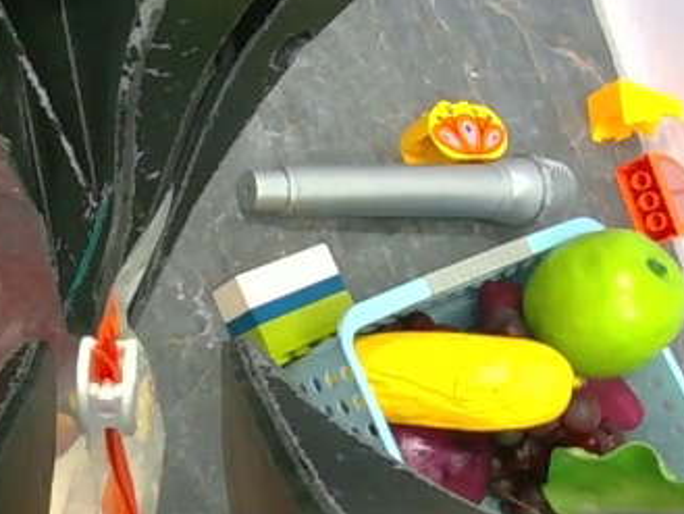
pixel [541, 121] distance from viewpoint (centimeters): 71
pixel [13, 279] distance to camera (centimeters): 25
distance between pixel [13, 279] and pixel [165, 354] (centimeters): 24
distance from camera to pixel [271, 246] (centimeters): 54
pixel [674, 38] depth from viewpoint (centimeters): 77
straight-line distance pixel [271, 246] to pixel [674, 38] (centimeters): 41
